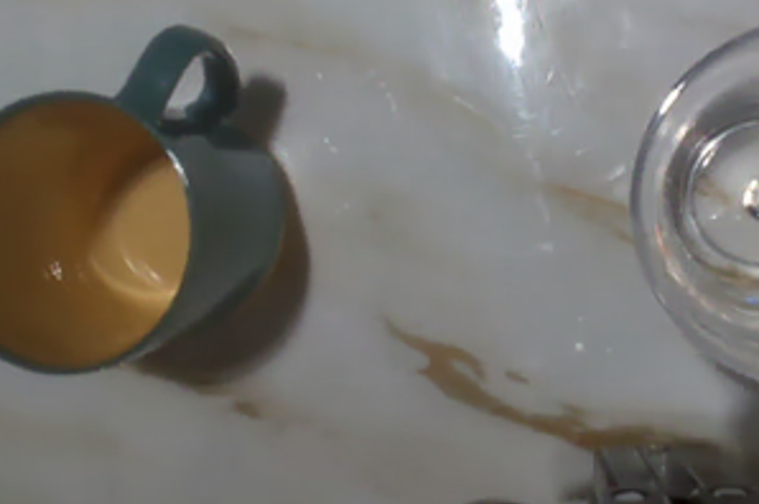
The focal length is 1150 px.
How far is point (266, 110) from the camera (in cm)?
43.6
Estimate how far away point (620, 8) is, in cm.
41.6
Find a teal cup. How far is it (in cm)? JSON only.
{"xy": [110, 204], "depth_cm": 44.0}
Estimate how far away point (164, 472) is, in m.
0.45
